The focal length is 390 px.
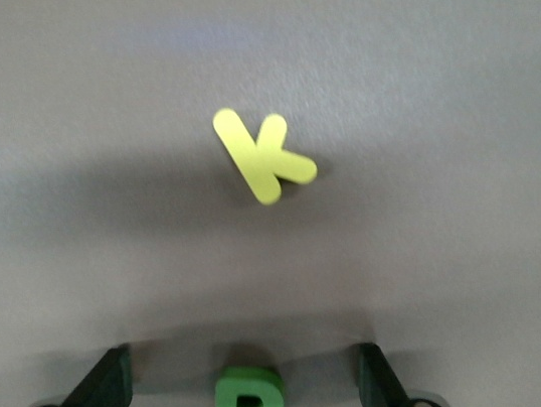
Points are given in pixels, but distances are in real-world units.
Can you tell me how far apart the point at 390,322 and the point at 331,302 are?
2.3 cm

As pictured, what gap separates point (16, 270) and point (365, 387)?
0.433 ft

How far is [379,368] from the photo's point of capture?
0.417 ft

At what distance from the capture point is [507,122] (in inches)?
5.12

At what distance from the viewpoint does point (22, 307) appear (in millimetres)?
141

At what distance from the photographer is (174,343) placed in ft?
0.467

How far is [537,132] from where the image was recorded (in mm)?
130

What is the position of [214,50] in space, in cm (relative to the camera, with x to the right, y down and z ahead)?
(-1.8, -5.0, 12.9)

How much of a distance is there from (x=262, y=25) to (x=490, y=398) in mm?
157

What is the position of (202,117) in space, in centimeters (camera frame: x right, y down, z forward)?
(-2.3, -2.9, 13.2)

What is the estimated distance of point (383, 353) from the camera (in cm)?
14.1

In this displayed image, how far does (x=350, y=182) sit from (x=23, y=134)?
114 millimetres

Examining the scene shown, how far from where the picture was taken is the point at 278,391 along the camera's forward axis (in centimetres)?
13.6

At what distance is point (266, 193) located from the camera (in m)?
0.129

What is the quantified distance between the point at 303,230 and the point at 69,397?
8.9 centimetres

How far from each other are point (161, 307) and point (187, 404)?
40 millimetres

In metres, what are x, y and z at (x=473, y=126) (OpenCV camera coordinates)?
(0.068, -0.026, 0.131)

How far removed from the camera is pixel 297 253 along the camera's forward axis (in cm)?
13.7
